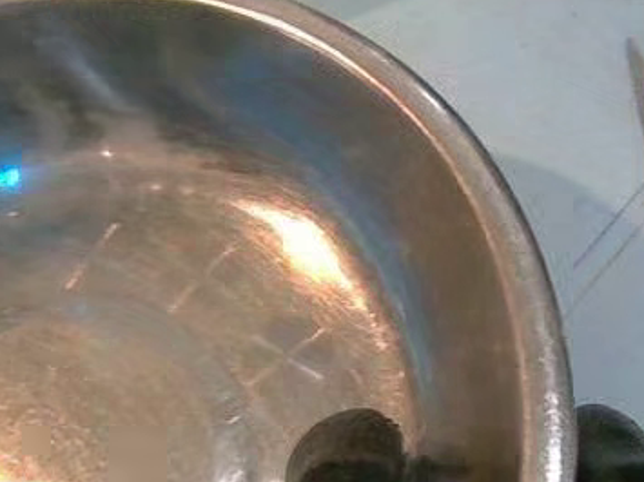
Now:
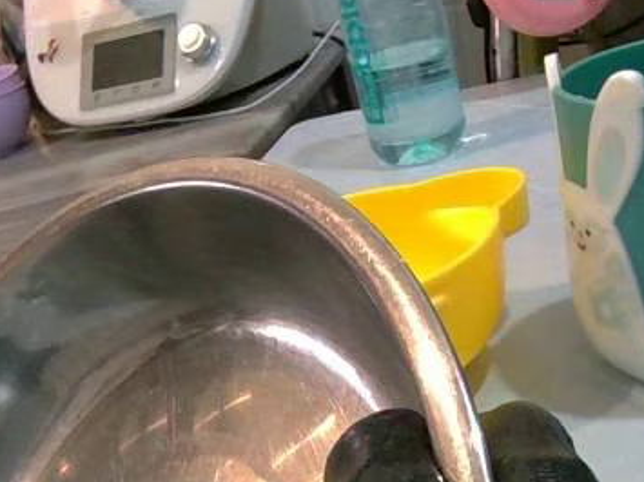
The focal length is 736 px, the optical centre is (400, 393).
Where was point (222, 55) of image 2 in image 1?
out of view
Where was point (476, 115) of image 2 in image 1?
out of view
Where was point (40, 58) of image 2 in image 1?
out of view
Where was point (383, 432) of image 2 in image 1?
on the gripper
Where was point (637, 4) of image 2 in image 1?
out of view
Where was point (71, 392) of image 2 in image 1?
out of view
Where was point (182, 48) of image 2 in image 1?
out of view
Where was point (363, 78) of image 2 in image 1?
out of view
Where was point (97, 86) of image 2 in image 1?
out of view
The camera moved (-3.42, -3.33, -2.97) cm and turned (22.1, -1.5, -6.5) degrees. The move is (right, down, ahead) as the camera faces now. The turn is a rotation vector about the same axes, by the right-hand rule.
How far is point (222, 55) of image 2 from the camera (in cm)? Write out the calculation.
In image 1: out of view, so can't triangulate
Depth by eye ≈ 69.6 cm
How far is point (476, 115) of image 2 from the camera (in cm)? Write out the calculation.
In image 1: out of view, so can't triangulate
Depth by eye ≈ 52.0 cm
